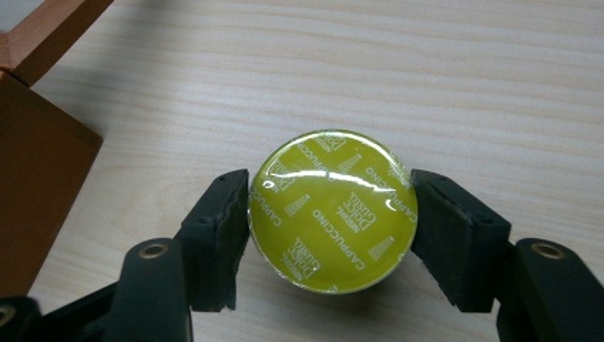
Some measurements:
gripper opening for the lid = 4.5 centimeters
